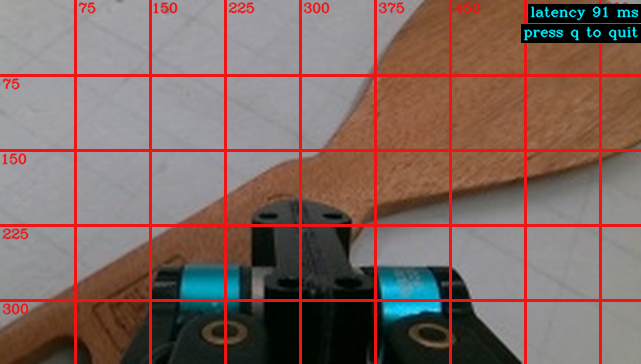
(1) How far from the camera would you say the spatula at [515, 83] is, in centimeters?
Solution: 16.6 centimeters
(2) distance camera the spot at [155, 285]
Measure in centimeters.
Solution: 7.5 centimeters
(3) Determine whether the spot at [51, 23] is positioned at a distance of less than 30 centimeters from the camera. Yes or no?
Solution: Yes
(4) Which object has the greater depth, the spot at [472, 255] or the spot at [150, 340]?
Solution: The spot at [472, 255]
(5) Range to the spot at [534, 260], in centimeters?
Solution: 14.0 centimeters
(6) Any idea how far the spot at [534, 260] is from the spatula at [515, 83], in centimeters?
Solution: 5.4 centimeters
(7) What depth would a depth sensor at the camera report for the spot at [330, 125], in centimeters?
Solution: 14.8 centimeters
